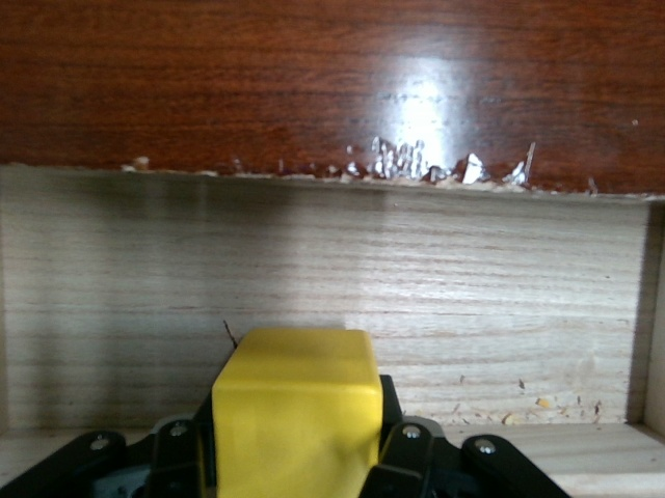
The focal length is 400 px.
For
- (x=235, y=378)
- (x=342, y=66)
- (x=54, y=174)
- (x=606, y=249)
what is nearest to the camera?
(x=342, y=66)

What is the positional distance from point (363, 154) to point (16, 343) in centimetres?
18.0

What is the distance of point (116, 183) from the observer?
0.565ft

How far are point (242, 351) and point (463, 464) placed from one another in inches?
2.91

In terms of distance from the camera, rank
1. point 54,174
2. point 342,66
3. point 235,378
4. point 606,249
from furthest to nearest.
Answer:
point 606,249 > point 54,174 > point 235,378 > point 342,66

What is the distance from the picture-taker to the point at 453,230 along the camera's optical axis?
18.5 centimetres

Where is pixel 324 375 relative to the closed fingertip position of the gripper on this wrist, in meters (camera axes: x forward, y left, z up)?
(-0.045, -0.008, 0.023)

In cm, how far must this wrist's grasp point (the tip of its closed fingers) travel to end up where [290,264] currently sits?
5.7

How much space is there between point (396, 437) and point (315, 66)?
0.100 metres

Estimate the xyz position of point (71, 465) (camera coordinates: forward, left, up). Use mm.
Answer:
(99, 66, -54)

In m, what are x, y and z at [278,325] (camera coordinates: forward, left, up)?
(0.183, 0.025, -0.034)

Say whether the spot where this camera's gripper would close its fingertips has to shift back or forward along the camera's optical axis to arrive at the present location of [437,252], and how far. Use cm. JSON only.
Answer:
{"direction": "forward", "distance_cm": 2.1}

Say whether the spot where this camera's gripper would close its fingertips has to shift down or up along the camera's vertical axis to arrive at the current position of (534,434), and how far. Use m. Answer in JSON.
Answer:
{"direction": "down", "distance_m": 0.027}

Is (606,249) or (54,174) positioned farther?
(606,249)

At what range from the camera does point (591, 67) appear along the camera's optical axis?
0.097m

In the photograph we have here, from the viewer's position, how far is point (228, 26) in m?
0.091

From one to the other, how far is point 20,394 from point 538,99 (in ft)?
0.752

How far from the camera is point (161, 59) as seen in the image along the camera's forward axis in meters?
0.090

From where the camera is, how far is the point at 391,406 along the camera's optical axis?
5.12 inches

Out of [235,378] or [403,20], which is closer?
[403,20]

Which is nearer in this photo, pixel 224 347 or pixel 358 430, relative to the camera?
pixel 358 430

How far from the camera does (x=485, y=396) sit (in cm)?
19.3

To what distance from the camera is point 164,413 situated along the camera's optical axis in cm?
18.2

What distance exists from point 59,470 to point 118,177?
4.57 inches

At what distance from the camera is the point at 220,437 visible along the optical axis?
0.369ft

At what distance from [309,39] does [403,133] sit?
0.031m

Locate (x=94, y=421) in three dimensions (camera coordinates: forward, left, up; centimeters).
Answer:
(18.0, 10.9, -7.8)
